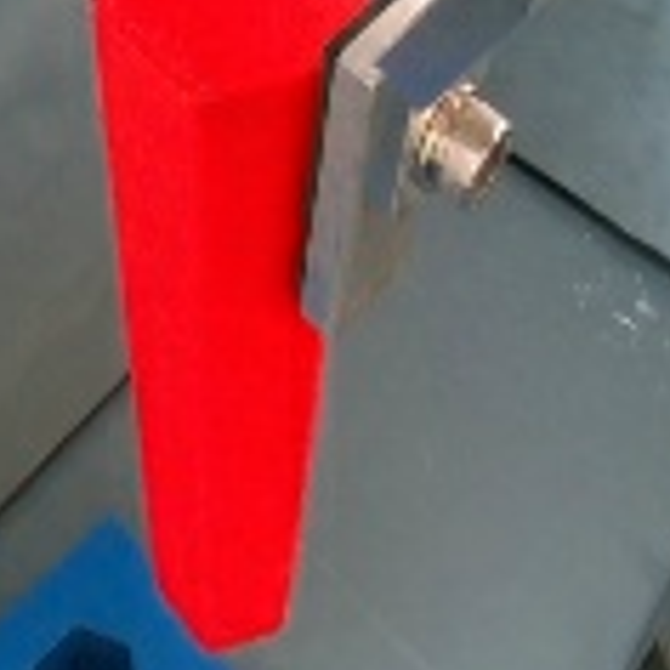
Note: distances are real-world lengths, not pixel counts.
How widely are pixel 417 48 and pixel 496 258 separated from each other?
0.436 meters

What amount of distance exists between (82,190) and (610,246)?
31.0 centimetres

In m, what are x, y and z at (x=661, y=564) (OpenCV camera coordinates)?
(0.152, 0.082, 0.450)

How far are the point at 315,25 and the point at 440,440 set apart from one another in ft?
1.177

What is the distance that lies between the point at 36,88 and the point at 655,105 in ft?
1.154

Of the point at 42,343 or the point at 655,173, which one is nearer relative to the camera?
the point at 42,343

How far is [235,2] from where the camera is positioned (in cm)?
12.4

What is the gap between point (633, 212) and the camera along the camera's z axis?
1.808ft

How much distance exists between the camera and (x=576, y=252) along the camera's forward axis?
55.2 centimetres

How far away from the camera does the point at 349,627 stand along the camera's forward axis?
410 millimetres

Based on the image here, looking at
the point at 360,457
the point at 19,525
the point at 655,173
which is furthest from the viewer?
the point at 655,173

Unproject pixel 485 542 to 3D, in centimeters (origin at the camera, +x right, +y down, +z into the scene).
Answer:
(7.0, 7.5, 44.3)

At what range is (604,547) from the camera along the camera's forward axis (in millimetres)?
450

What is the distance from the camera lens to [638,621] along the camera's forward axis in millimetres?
433

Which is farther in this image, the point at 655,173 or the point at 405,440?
the point at 655,173

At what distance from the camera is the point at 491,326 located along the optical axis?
20.25 inches

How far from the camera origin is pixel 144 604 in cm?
34.8

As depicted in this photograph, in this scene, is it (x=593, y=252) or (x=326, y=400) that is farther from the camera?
(x=593, y=252)

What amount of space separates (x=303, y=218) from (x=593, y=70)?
1.517 feet

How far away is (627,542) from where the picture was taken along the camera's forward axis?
1.490 feet

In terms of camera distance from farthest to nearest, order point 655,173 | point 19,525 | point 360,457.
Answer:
point 655,173 → point 360,457 → point 19,525

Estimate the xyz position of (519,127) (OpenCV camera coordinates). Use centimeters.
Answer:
(11.1, -9.6, 57.7)

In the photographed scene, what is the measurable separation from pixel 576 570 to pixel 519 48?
25.7 cm
